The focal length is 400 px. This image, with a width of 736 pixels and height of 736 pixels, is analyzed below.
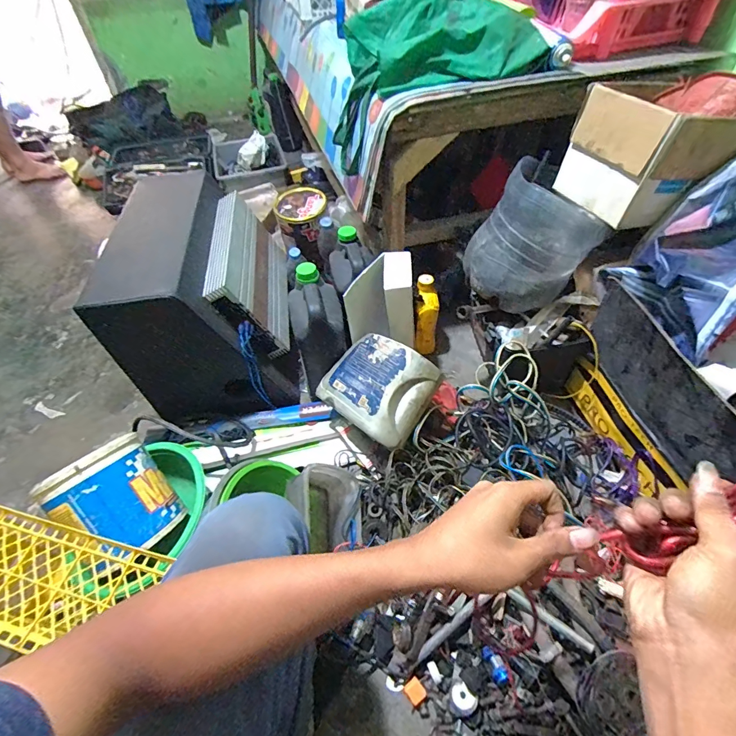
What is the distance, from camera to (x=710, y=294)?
0.586 m

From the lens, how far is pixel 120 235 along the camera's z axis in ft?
2.863

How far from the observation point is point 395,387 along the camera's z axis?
0.792m

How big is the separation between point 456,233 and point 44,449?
3.901 ft

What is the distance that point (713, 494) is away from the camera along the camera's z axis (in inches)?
10.82

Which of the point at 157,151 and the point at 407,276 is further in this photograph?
the point at 157,151

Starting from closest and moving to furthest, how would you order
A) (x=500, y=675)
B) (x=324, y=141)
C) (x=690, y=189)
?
(x=500, y=675)
(x=690, y=189)
(x=324, y=141)

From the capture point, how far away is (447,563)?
0.299m

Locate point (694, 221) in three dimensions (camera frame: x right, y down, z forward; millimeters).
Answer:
(539, -242, 659)

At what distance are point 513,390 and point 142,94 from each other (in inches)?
98.89

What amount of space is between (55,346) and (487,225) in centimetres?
127.2

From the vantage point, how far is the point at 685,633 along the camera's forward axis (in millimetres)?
239

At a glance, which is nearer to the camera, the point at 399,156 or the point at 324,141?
the point at 399,156

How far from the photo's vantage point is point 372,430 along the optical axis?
0.793m

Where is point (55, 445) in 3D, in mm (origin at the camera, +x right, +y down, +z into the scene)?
(-777, 194, 992)

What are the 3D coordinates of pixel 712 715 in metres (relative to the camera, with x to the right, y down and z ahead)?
(0.191, 0.193, 0.221)

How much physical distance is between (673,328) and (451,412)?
0.435m

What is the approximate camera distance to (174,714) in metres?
0.376

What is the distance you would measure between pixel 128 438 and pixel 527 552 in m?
0.691

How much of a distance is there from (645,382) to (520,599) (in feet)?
1.476

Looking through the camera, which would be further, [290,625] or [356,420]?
[356,420]

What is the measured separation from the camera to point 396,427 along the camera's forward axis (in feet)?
2.566

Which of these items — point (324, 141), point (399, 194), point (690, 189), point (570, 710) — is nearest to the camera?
point (570, 710)
